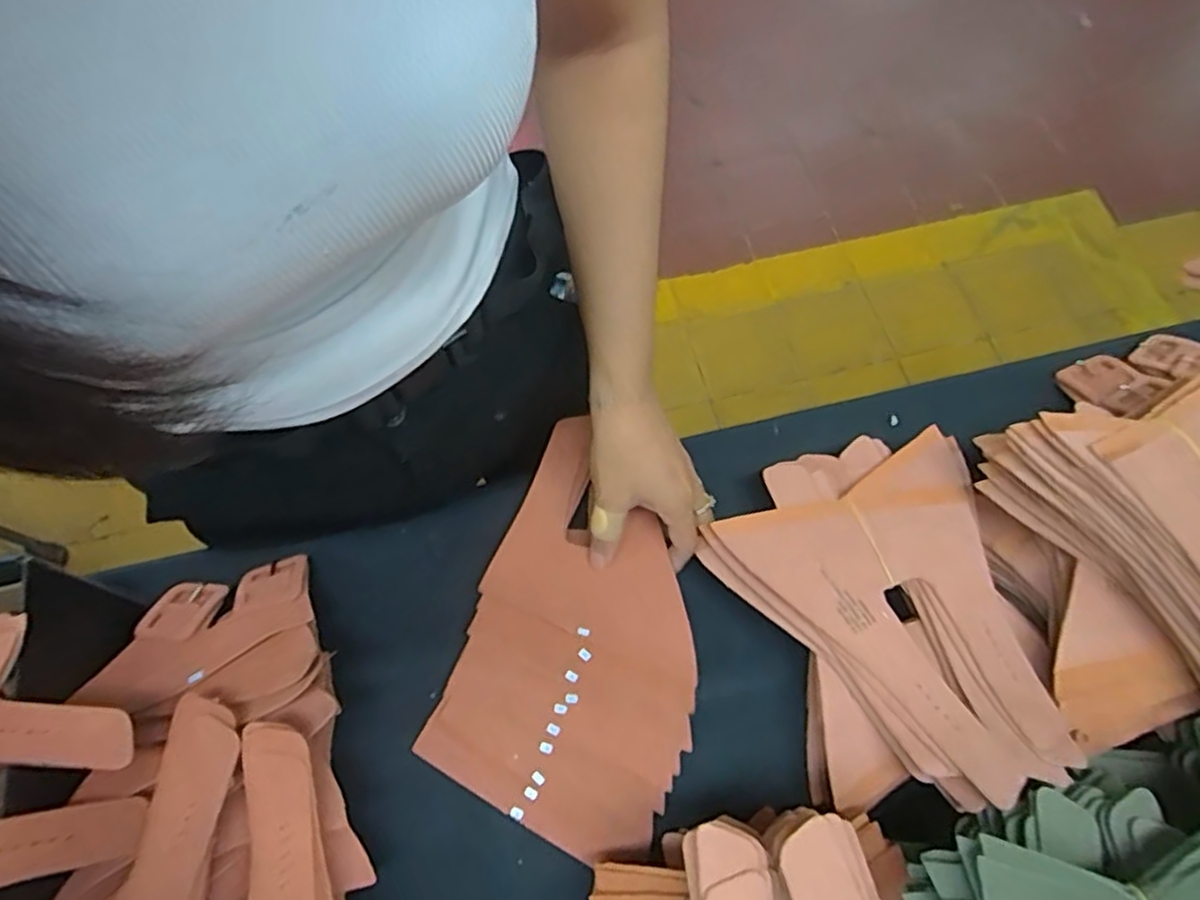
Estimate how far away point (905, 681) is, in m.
0.41
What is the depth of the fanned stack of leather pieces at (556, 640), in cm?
48.0
